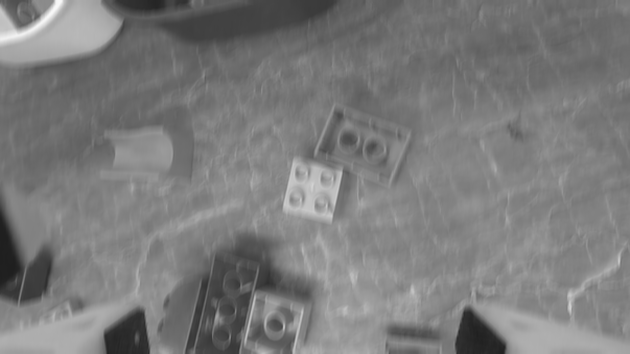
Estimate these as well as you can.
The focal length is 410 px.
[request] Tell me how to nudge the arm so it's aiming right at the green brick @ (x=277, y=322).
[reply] 1.4 centimeters to the left / 11.8 centimeters down.
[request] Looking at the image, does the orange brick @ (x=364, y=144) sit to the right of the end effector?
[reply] Yes.
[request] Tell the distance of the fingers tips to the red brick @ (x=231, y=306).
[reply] Around 17.2 centimeters.
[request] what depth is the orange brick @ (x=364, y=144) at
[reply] Around 23.3 centimeters.
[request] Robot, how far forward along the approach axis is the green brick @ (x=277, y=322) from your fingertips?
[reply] Around 11.1 centimeters.
